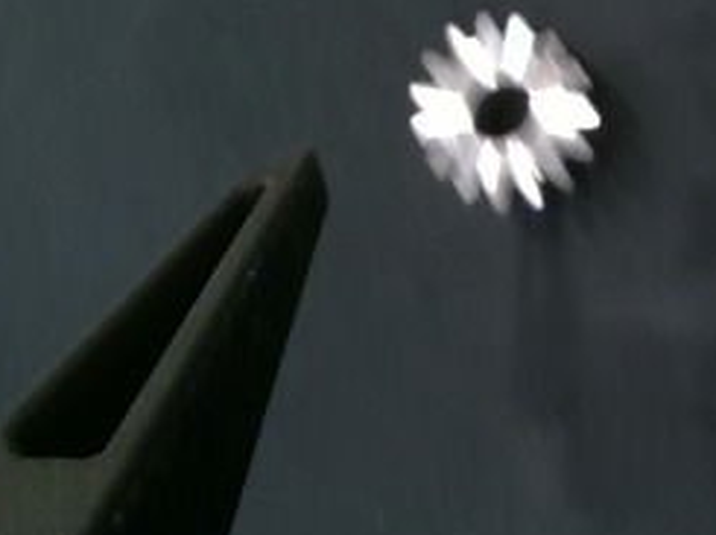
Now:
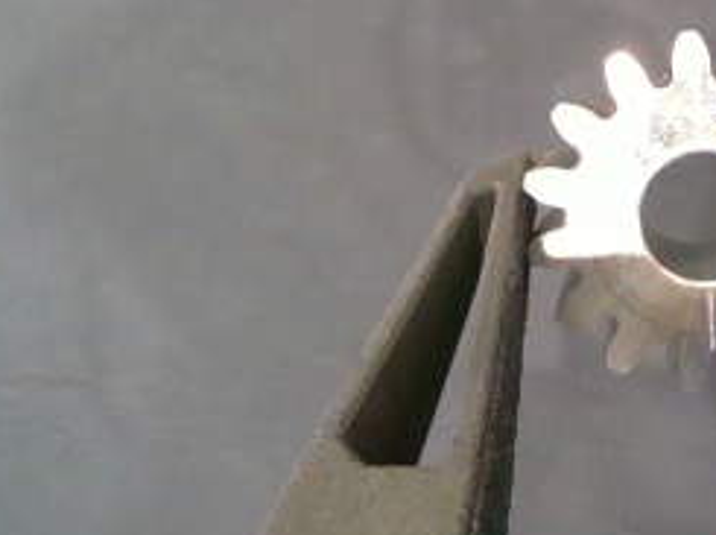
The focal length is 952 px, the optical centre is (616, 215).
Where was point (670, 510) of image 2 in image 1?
[608, 390]
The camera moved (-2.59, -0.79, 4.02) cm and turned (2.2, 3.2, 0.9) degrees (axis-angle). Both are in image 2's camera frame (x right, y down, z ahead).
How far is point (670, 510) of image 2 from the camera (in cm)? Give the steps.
Match in image 1: (608, 390)
Lens distortion: small
Corrected for the turn = (608, 390) rotated by (-2.2, -3.2, -0.9) degrees = (558, 429)
Parallax in x = 558 - 670 = -112 px
Pixels from centre = 558 - 616 = -58 px
Depth = (focal length * move right - pixels from centre * move ahead) / parallax = (952 * (-2.59) - (-58) * 4.02) / (-112) = (-2465.68 - (-233.16)) / (-112) = -2232.52 / (-112) = 19.9 cm
